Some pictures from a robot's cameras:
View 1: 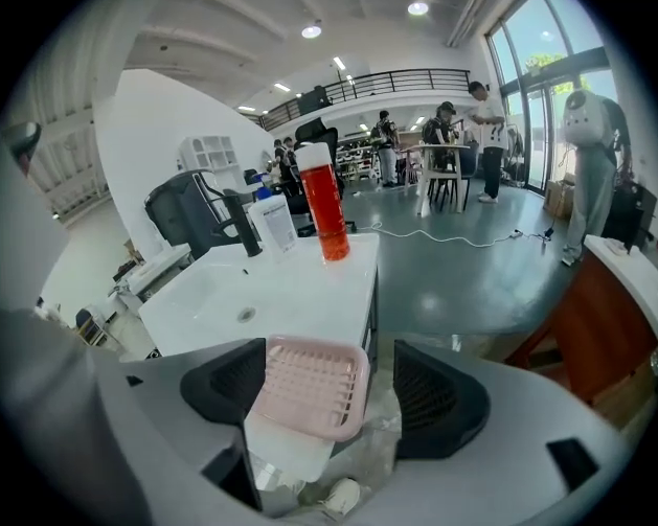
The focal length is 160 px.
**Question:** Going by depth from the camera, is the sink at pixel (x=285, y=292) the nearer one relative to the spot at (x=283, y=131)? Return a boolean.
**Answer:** True

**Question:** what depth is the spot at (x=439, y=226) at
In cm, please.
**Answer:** 128.1 cm

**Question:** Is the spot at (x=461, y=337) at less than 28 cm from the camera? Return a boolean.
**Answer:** False

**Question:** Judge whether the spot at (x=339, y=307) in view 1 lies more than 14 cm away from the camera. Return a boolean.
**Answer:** True

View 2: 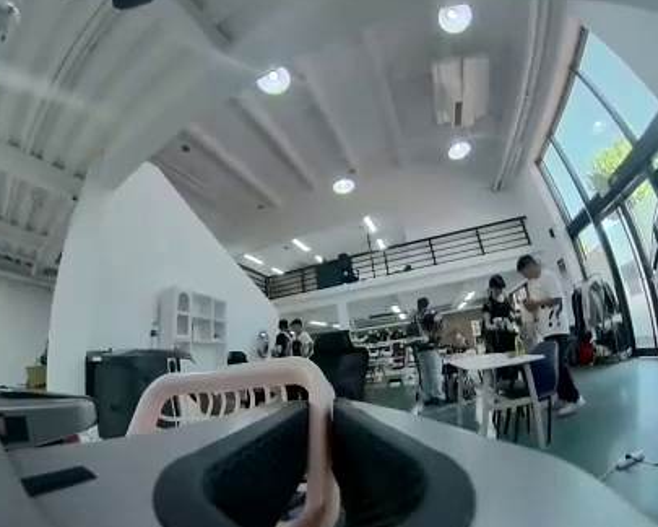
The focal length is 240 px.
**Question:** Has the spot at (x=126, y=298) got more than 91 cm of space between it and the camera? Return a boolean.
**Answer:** True

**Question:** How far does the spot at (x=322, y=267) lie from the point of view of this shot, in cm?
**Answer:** 692.3 cm

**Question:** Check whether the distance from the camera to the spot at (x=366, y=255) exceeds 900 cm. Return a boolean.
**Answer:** False

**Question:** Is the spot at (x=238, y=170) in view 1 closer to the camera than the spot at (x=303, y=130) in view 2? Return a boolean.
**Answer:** True

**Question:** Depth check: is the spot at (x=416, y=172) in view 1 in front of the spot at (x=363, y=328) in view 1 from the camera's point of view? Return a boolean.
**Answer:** False

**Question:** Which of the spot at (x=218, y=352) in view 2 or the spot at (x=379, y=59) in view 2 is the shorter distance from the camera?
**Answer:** The spot at (x=218, y=352) in view 2

